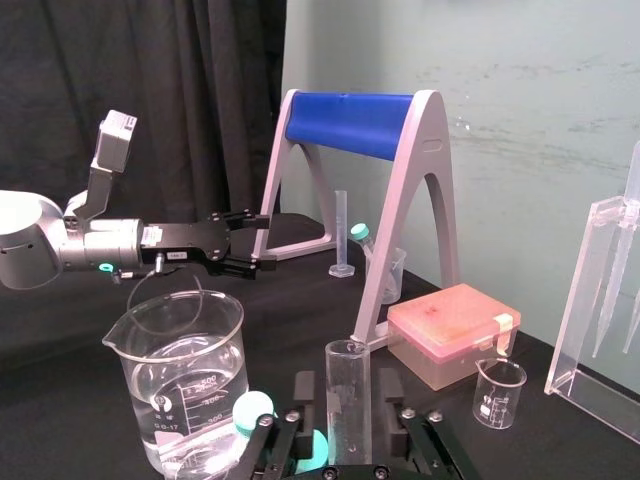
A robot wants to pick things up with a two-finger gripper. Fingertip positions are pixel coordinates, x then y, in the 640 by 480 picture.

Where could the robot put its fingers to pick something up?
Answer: [[460, 386], [534, 409]]

